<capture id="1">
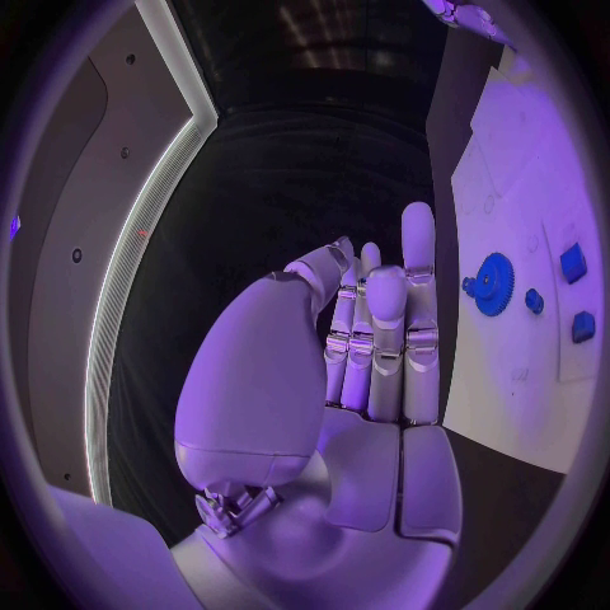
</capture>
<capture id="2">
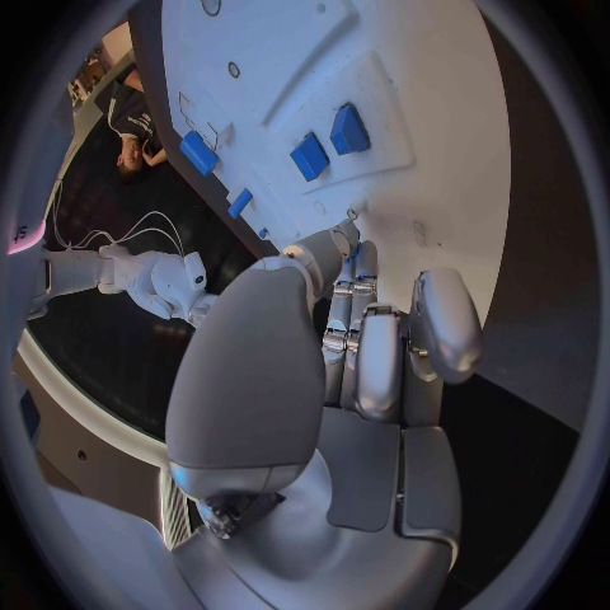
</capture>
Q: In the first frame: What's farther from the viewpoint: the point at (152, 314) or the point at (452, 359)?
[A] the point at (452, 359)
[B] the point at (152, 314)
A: [B] the point at (152, 314)
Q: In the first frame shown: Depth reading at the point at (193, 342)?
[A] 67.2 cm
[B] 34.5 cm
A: [A] 67.2 cm
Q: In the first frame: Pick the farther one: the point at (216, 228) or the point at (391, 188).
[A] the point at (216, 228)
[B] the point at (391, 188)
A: [A] the point at (216, 228)
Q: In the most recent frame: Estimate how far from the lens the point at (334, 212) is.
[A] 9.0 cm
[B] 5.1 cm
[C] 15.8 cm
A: [C] 15.8 cm
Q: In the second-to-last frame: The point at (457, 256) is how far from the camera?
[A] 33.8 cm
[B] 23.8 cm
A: [B] 23.8 cm
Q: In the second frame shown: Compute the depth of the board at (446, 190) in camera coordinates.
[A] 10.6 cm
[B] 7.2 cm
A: [B] 7.2 cm
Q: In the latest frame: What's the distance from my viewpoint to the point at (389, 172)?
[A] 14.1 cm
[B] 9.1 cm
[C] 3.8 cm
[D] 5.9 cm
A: [B] 9.1 cm
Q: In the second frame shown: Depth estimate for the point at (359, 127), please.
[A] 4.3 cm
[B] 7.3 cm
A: [B] 7.3 cm
